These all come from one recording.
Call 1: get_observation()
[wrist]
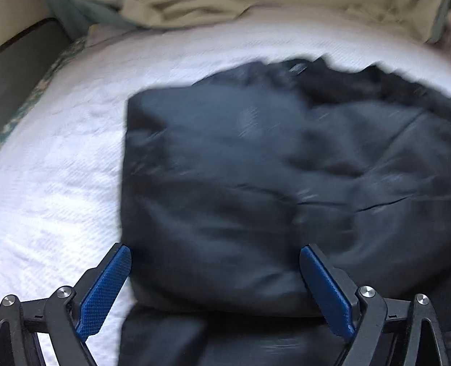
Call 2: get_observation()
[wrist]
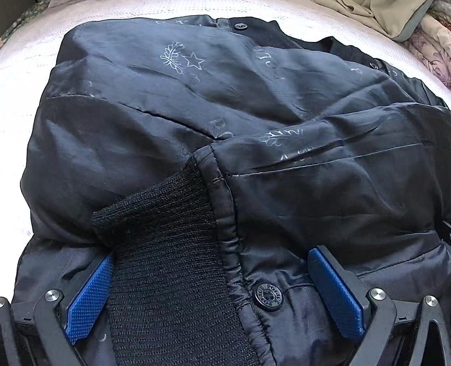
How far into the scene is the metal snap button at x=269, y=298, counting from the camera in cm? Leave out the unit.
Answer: 8.3
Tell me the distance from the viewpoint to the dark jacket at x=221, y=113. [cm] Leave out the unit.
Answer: 11.1
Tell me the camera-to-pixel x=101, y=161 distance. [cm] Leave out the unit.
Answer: 8.9
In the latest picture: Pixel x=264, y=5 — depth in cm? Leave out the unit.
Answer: 36.0
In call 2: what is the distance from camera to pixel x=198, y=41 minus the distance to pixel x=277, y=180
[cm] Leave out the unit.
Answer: 3.3
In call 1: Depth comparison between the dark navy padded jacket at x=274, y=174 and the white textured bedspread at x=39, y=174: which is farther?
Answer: white textured bedspread
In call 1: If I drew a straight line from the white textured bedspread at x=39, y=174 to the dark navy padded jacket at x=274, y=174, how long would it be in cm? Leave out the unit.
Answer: 30.1
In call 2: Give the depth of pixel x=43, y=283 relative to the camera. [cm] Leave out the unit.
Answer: 6.8
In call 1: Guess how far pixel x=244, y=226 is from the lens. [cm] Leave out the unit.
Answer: 10.5
